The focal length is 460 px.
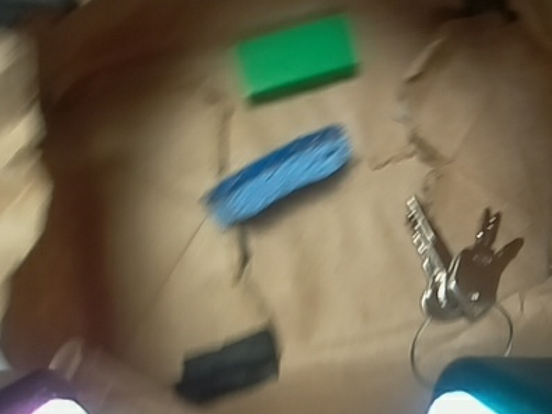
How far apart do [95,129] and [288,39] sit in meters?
0.11

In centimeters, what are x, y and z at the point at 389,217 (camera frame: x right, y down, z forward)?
(5.9, 0.5, 24.4)

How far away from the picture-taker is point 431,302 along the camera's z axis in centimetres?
23.3

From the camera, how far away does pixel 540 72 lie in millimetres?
237

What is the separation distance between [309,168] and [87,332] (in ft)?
0.45

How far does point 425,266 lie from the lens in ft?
0.78

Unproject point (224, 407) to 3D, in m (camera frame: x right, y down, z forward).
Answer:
(-0.024, 0.095, 0.212)

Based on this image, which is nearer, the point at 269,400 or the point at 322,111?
the point at 269,400

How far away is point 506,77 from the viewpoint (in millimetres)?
248

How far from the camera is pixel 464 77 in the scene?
0.25 metres

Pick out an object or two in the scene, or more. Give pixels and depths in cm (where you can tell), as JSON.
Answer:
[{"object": "thin wire ring", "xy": [460, 341]}, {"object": "silver keys", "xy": [463, 262], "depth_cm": 23.1}]

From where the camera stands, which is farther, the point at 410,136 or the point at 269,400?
the point at 410,136

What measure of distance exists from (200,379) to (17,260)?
0.403 feet

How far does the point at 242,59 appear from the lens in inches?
9.50

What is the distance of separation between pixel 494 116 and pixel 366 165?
7.2 cm

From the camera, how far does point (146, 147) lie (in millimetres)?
242

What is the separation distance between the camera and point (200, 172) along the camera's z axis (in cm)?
24.1
